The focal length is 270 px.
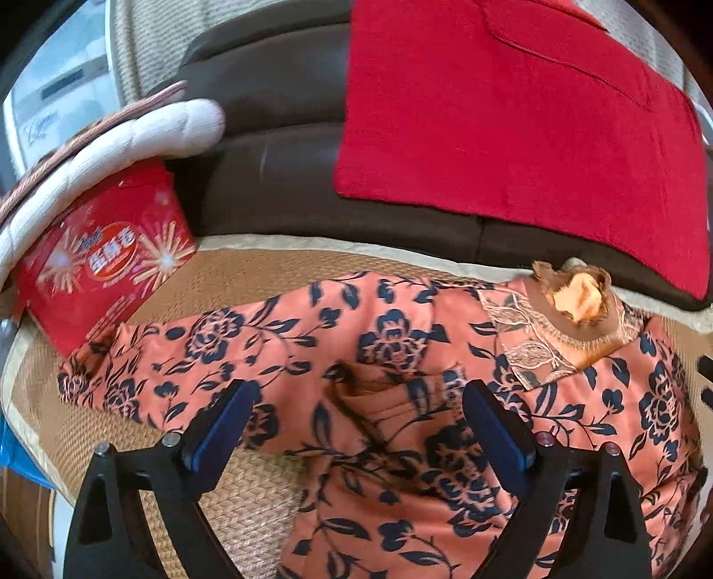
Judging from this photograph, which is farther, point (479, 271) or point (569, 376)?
point (479, 271)

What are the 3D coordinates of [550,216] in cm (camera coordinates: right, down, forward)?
(28.0, -13.0, 31.0)

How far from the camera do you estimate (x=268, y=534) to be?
0.429 ft

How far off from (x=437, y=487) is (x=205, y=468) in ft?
0.500

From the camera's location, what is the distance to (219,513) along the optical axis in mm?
137

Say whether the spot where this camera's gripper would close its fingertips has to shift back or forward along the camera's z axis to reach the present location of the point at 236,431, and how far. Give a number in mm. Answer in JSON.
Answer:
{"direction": "back", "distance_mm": 41}

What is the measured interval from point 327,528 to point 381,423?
0.084m

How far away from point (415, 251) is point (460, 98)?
242 mm

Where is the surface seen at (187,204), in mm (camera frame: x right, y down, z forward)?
(-308, -185, 408)

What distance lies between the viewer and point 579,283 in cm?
24.7

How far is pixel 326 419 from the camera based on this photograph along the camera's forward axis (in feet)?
0.548

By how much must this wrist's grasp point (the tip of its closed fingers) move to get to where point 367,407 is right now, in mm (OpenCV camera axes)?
(8, 35, 49)

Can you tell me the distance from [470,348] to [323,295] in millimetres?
141

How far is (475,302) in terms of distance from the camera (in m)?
0.253

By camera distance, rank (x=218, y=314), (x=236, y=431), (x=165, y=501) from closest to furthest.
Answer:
(x=165, y=501)
(x=236, y=431)
(x=218, y=314)

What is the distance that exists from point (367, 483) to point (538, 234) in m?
0.384

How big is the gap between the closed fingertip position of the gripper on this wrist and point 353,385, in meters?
0.066

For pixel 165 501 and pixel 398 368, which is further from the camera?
pixel 398 368

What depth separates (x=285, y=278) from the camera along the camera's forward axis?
304 mm

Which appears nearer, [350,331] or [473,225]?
[350,331]

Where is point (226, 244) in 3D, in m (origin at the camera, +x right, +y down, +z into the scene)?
(-0.206, -0.097, 0.394)

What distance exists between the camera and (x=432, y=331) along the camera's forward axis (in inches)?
9.20

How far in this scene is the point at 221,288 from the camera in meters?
0.307

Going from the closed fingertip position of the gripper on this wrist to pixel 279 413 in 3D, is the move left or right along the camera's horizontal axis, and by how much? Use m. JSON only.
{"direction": "left", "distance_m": 0.053}

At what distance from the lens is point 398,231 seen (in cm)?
37.3

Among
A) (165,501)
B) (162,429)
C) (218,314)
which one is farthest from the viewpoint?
(218,314)

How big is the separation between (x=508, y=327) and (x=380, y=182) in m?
0.247
